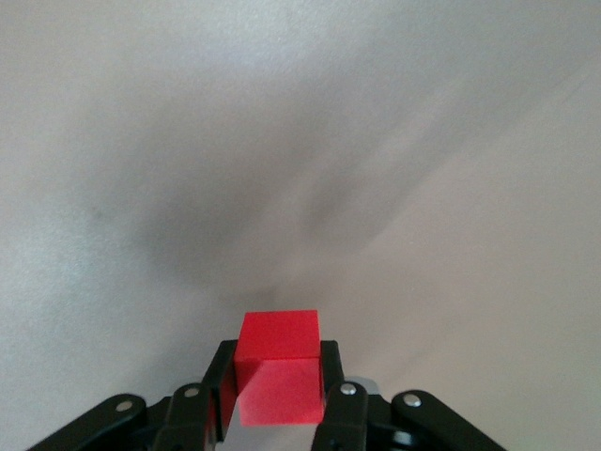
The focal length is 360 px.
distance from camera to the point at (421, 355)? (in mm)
283 millimeters
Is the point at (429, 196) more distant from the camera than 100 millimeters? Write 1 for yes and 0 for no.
1
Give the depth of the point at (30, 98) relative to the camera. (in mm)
180 millimeters
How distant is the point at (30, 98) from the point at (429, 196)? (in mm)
227 millimeters
